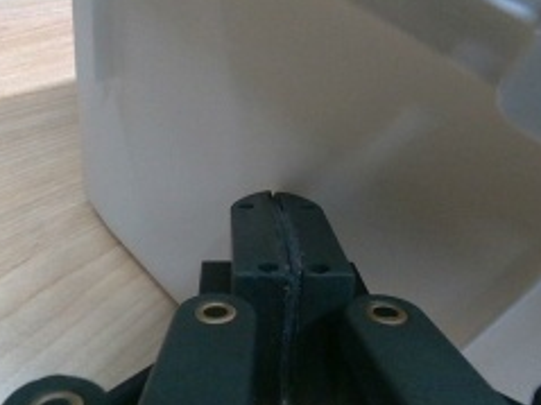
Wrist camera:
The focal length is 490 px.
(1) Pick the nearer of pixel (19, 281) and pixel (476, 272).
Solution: pixel (476, 272)
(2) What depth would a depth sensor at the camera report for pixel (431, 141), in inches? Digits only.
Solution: 3.0
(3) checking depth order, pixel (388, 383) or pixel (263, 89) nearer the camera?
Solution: pixel (388, 383)
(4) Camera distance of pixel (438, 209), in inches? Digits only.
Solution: 3.2
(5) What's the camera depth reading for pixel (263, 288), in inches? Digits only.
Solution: 3.0
